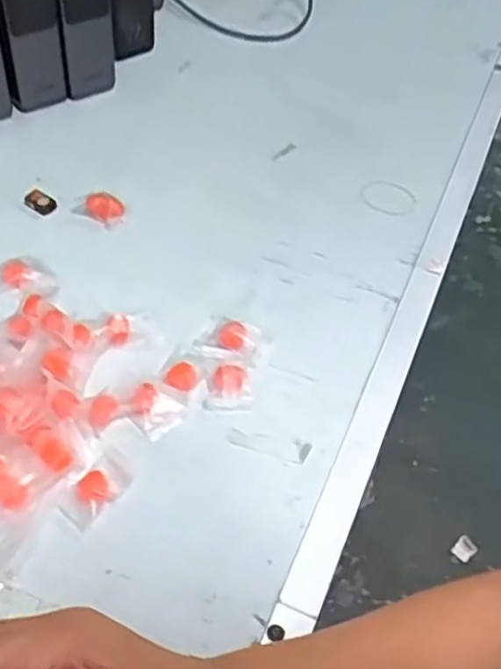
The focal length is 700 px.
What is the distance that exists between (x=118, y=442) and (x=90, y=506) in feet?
0.17

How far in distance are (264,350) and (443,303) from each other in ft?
4.00

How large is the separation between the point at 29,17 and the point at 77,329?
35.1cm

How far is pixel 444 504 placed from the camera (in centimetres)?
123.3

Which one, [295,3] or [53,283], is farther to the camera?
[295,3]

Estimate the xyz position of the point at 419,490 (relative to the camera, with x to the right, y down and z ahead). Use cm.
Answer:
(30.2, 28.0, 125.4)

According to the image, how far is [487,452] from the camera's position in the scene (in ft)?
4.42

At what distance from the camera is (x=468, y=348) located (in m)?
1.60

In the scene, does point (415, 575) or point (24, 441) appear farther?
point (415, 575)

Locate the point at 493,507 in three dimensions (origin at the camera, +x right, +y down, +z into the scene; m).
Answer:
(0.424, 0.304, 1.234)

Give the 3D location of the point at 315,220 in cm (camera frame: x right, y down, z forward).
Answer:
(5.6, -9.7, 64.7)

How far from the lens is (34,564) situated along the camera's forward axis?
15.45 inches

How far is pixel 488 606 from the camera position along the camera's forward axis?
344 millimetres

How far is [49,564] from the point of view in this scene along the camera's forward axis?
0.39 meters

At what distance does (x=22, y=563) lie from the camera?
1.288 feet

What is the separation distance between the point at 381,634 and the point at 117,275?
14.23 inches

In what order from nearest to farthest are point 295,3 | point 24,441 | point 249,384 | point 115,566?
point 115,566
point 24,441
point 249,384
point 295,3

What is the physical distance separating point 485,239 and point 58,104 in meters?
1.34

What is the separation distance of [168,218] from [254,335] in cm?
17.8

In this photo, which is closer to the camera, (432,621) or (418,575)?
(432,621)

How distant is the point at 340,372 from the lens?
21.01 inches

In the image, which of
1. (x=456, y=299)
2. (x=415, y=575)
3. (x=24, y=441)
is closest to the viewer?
(x=24, y=441)

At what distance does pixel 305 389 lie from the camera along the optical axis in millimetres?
514
